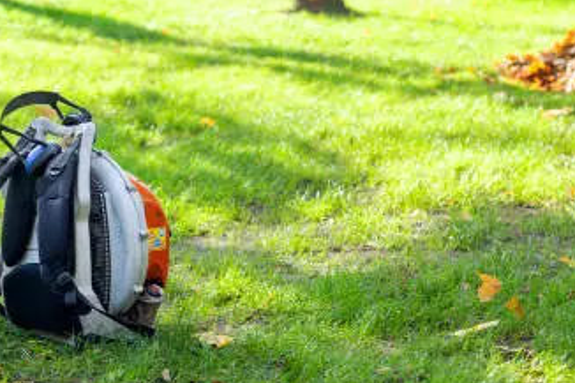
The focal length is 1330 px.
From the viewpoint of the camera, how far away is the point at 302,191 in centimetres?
694

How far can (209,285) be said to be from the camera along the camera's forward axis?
5.28 m

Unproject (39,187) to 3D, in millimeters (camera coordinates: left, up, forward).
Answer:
(827, 12, 4416)

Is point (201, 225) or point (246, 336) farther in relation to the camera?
point (201, 225)

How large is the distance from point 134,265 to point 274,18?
9337mm

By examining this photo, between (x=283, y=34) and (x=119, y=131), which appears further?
(x=283, y=34)

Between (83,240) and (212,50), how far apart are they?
723 centimetres

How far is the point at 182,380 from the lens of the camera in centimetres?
424

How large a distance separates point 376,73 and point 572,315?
565 cm

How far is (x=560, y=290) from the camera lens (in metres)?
5.10

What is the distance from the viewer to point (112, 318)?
14.5 ft

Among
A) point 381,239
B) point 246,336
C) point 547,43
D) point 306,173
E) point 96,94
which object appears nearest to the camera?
point 246,336

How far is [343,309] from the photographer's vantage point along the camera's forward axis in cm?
495

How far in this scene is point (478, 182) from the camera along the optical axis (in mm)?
6917

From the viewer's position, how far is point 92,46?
11.5 meters

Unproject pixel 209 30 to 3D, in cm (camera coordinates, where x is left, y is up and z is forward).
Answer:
(75, 153, 1263)

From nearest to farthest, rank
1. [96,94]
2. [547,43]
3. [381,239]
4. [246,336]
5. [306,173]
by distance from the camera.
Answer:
[246,336] → [381,239] → [306,173] → [96,94] → [547,43]

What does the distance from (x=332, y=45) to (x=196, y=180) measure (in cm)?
492

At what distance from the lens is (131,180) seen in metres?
4.63

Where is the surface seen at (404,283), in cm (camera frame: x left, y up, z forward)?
(-46, -36, 529)

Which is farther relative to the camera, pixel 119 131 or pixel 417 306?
pixel 119 131

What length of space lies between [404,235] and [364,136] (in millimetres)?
2062

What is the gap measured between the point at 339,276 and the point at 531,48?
6.57 metres
